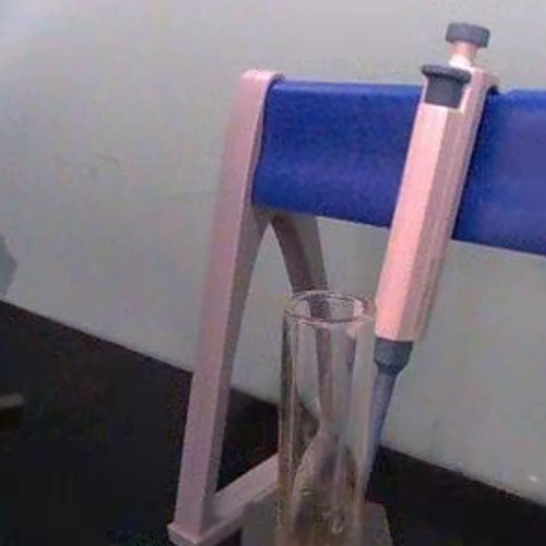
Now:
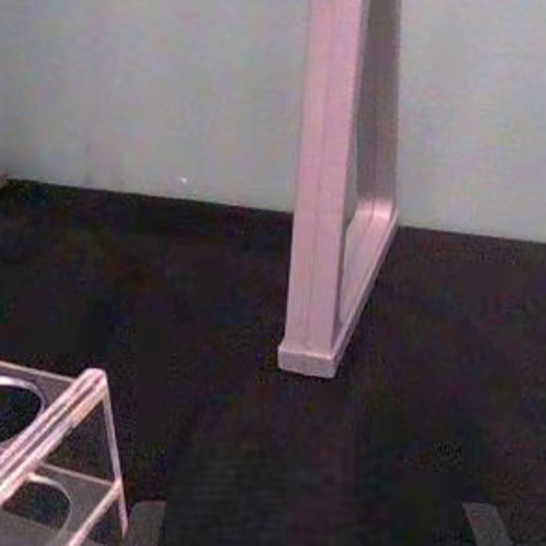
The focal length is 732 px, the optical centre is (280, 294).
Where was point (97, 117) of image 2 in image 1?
[451, 400]
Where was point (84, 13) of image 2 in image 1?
[455, 308]
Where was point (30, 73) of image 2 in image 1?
hidden
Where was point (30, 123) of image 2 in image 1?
hidden
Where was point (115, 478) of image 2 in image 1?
out of view
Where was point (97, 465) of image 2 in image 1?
out of view
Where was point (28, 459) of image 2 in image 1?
out of view
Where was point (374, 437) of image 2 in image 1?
out of view
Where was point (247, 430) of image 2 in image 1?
out of view
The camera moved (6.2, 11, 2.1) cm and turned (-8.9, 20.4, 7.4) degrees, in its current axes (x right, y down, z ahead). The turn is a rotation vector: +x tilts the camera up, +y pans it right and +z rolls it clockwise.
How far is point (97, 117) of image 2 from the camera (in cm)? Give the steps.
In image 1: (451, 400)
Lens distortion: small
Without the rotation = (451, 400) rotated by (8.9, -20.4, -7.4) degrees = (191, 278)
Parallax in y = 278 - 117 = 161 px
Pixels from centre = 278 - 294 = -16 px
Depth = (focal length * move down - pixels from centre * move ahead) / parallax = (732 * 11 - (-16) * 2.1) / 161 = (8052 - (-33.6)) / 161 = 8085.6 / 161 = 50.2 cm
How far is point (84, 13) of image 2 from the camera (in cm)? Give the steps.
In image 1: (455, 308)
Lens distortion: small
Without the rotation = (455, 308) rotated by (8.9, -20.4, -7.4) degrees = (184, 188)
Parallax in y = 188 - 13 = 175 px
Pixels from centre = 188 - 294 = -106 px
Depth = (focal length * move down - pixels from centre * move ahead) / parallax = (732 * 11 - (-106) * 2.1) / 175 = (8052 - (-222.6)) / 175 = 8274.6 / 175 = 47.3 cm
